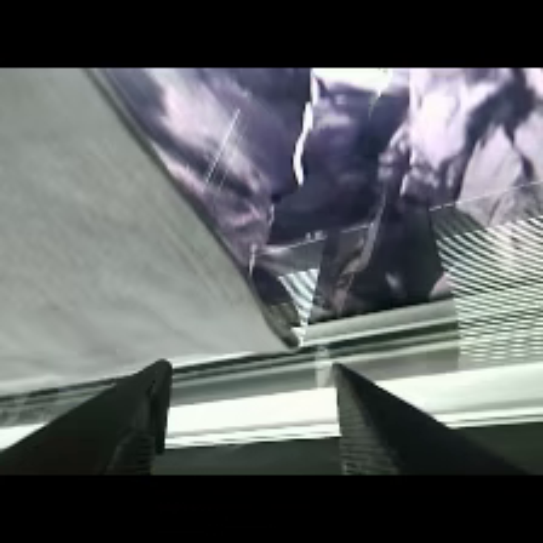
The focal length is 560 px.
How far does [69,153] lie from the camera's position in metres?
0.23

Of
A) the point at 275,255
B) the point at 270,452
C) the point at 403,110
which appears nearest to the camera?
the point at 403,110

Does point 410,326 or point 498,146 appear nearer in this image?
point 498,146

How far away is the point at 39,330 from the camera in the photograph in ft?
1.05

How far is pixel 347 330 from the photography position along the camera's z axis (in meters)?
0.27

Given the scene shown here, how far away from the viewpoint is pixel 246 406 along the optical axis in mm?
332

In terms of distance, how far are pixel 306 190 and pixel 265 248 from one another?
36mm

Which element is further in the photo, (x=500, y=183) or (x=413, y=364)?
(x=413, y=364)

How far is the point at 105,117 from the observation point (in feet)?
0.69

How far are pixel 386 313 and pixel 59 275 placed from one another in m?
0.16

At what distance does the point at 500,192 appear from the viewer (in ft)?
0.65

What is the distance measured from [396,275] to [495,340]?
2.33 inches

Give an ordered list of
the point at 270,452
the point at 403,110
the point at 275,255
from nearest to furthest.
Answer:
the point at 403,110 < the point at 275,255 < the point at 270,452

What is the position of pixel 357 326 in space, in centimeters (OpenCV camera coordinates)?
(5.7, 1.2, 26.3)

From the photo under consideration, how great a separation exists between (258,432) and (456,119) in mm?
229

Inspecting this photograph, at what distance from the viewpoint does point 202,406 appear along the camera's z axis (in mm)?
344

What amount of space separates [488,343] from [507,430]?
0.236 feet

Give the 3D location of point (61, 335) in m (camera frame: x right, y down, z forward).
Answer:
(-0.101, 0.020, 0.321)

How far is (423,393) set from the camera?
0.29m

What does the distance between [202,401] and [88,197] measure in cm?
15.1

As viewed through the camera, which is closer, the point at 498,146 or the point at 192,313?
the point at 498,146

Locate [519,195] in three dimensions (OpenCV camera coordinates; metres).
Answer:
(0.100, -0.037, 0.197)

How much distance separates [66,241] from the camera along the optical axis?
26.5 cm
